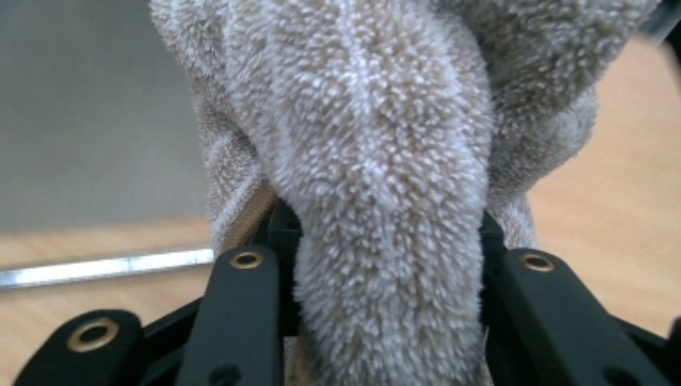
What's the camera depth reading for the bright rail at (75, 269)? Report lengths in cm.
16.1cm
Based on this photo, what's the distance between the bright rail at (75, 269) and the cloth at (379, 152)? Report lengths in cm.
15.7cm
How far into the scene is the cloth at (379, 152), counting from the camera? Report lengths in cm.
6.6cm
I'd like the distance from the camera to the point at (159, 377). Report lengths in cm.
6.1cm
